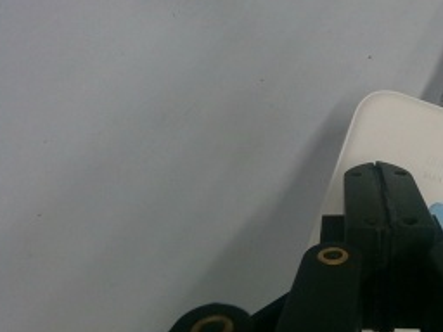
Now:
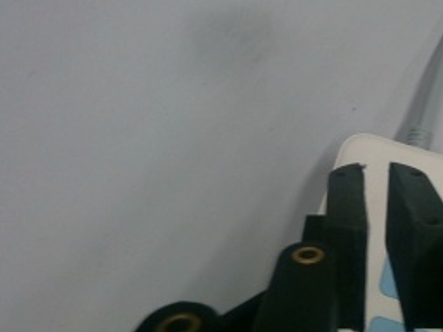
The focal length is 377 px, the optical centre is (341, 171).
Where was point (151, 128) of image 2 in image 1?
[107, 75]
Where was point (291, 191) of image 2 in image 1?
[289, 161]
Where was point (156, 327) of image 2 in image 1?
on the gripper
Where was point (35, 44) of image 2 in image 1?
out of view
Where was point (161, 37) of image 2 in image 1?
out of view
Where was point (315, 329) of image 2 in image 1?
on the gripper
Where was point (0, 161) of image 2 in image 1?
out of view
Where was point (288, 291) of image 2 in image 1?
on the gripper
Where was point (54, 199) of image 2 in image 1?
out of view
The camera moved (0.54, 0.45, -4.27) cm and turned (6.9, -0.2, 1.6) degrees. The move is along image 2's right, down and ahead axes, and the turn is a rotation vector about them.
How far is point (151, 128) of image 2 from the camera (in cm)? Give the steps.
Same point in image 1: (107, 75)
Lens distortion: small
Without the rotation = (107, 75) rotated by (-6.9, 0.2, -1.6) degrees = (112, 129)
Shift in x = 112 − 151 = -39 px
Pixels from centre = 112 − 341 = -229 px
Depth = (focal length × move right − pixels from centre × move ahead) ÷ shift = (377 × 0.54 − (-229) × (-4.27)) ÷ (-39) = (203.58 − 977.83) ÷ (-39) = -774.25 ÷ (-39) = 19.9 cm
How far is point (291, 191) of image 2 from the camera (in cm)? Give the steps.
Same point in image 1: (289, 161)
Lens distortion: small
Without the rotation = (289, 161) rotated by (-6.9, 0.2, -1.6) degrees = (290, 208)
Shift in y = 208 − 191 = 17 px
Pixels from centre = 208 − 171 = 37 px
Depth = (focal length × move down − pixels from centre × move ahead) ÷ shift = (377 × 0.45 − 37 × (-4.27)) ÷ 17 = (169.65 − (-157.99)) ÷ 17 = 327.64 ÷ 17 = 19.3 cm
